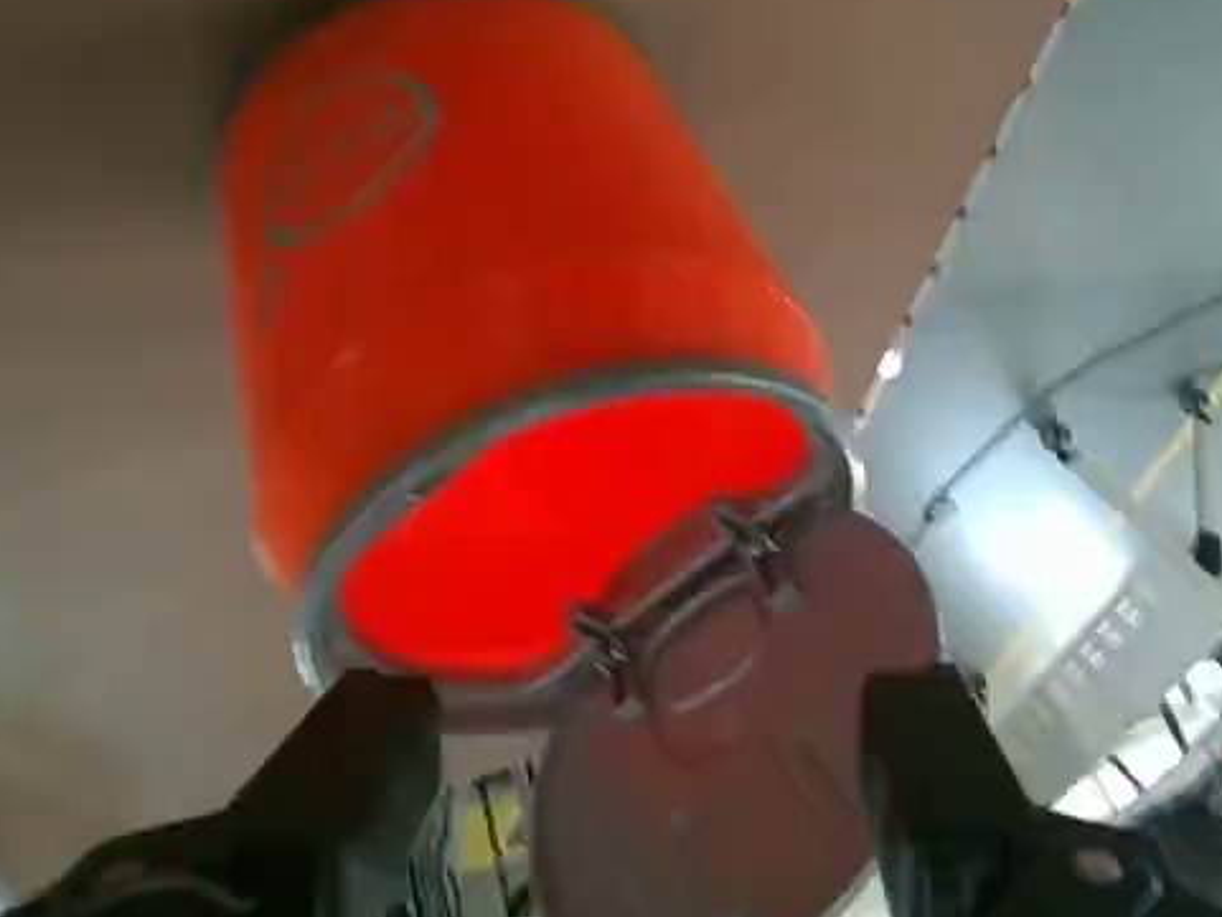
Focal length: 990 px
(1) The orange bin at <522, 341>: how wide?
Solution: 15.7 cm
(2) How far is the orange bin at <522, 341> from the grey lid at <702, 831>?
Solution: 14.0 cm
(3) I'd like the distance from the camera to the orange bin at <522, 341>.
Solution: 22.7 cm
